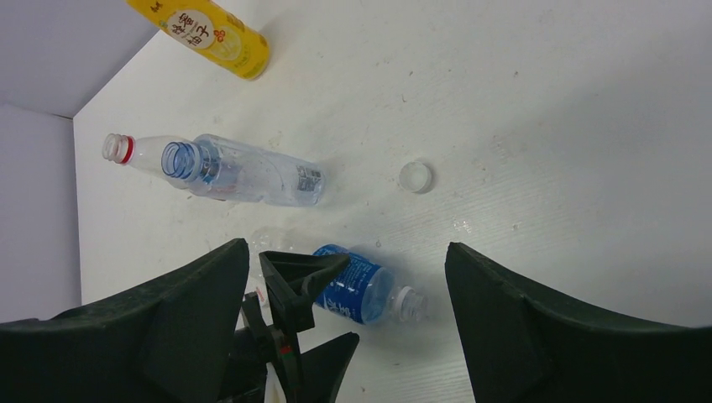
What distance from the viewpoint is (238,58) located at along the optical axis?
0.475 m

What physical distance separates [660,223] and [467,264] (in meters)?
0.233

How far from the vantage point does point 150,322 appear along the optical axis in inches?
3.02

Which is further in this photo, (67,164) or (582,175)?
(67,164)

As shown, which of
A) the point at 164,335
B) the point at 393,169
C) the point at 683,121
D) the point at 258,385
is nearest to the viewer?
the point at 164,335

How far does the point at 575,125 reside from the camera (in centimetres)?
29.8

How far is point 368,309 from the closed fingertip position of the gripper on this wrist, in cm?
19.6

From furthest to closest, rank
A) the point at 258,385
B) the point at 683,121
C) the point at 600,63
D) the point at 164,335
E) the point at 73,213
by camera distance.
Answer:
the point at 73,213 → the point at 600,63 → the point at 683,121 → the point at 258,385 → the point at 164,335

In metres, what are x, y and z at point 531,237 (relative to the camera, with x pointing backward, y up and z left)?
(-0.307, -0.031, -0.151)

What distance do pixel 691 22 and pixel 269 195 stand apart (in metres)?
0.368

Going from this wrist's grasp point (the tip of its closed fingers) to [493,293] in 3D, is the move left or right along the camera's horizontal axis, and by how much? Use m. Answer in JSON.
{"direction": "right", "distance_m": 0.041}

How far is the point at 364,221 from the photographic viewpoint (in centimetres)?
39.8

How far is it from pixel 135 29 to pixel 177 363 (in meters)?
0.784

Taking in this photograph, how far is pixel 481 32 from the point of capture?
0.350 m

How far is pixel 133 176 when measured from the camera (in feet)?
2.218

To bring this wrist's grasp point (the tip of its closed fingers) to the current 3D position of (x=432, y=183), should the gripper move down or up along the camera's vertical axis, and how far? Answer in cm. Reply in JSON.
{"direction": "up", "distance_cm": 3.5}

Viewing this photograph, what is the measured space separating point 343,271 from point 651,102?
0.279 metres

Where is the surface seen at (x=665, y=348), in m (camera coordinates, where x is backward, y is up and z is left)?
(-0.047, -0.019, -0.040)

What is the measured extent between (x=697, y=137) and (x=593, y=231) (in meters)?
0.094

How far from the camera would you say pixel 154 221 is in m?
0.623

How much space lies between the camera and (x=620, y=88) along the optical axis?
28.4cm

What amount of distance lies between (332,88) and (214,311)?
37.1 centimetres

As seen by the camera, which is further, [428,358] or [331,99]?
[331,99]

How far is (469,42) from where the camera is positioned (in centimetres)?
35.5

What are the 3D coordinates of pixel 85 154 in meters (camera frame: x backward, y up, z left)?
(-0.801, 0.104, 0.596)

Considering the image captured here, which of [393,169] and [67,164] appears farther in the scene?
[67,164]

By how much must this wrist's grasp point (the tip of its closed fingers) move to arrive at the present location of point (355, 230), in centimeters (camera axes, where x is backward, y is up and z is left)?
(-25.3, -1.4, -0.5)
